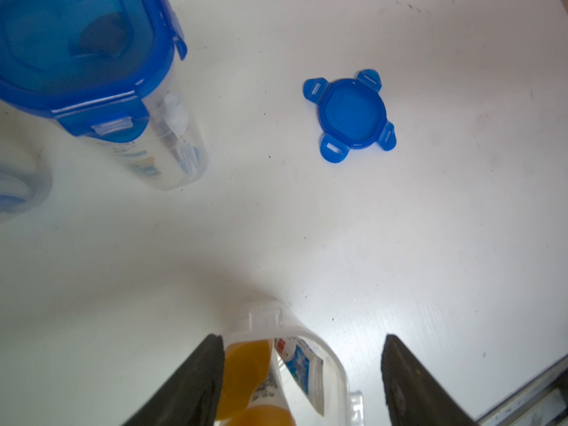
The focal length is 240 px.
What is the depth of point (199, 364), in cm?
7.7
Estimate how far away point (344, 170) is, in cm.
27.7
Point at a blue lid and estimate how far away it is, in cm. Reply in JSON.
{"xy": [351, 111], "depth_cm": 28.5}
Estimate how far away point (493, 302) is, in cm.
28.4
